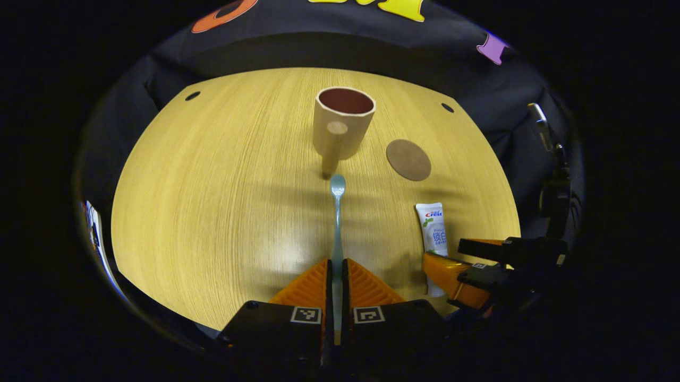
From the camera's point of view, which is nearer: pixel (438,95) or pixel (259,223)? pixel (259,223)
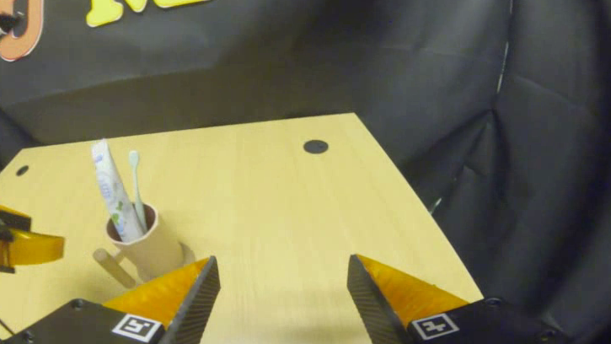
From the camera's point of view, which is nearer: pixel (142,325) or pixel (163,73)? pixel (142,325)
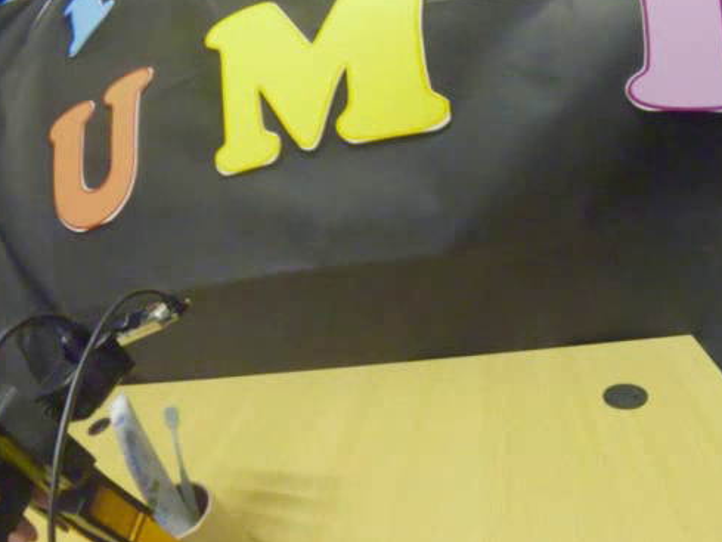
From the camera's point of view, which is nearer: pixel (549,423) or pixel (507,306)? pixel (549,423)
